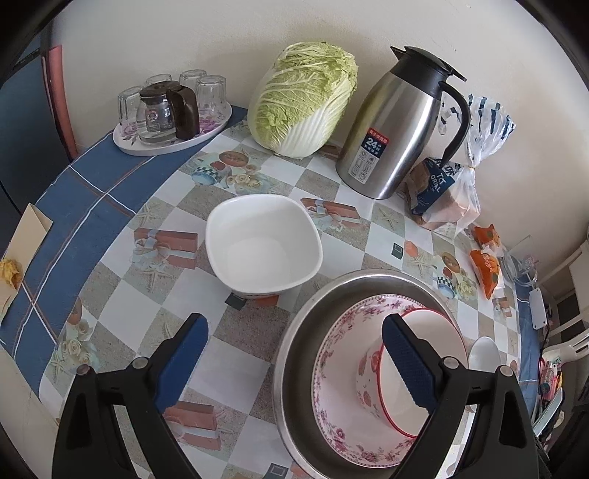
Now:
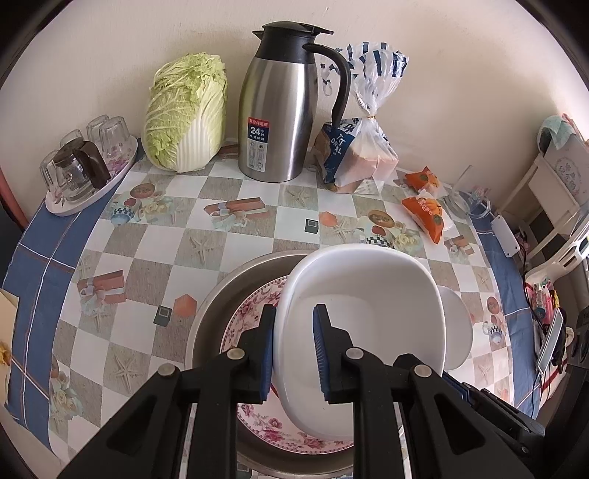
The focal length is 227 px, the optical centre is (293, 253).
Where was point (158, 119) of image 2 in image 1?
[280, 94]
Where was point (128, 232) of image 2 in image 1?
[211, 195]
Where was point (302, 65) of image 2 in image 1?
[431, 99]
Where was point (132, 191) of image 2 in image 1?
[221, 154]
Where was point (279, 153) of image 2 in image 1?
[383, 171]
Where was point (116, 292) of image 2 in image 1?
[184, 255]
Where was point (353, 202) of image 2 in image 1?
[431, 239]
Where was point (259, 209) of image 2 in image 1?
[354, 219]
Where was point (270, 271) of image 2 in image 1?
[373, 285]
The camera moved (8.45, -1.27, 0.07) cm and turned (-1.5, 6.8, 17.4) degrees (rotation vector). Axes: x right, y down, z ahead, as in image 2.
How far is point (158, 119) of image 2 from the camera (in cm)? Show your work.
In image 1: (280, 94)
Lens distortion: too large to triangulate
Estimated depth ≈ 24.4 cm
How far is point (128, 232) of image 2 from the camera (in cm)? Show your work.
In image 1: (211, 195)
Lens distortion: too large to triangulate
Estimated depth ≈ 27.9 cm
